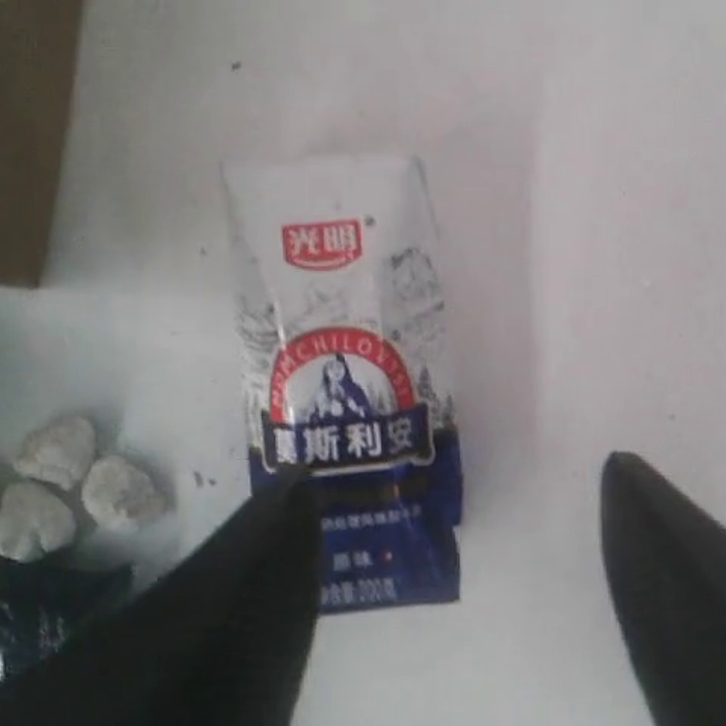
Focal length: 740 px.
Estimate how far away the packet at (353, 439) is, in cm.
16.5
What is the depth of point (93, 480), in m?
0.204
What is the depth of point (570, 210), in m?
0.213
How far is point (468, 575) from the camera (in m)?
0.214
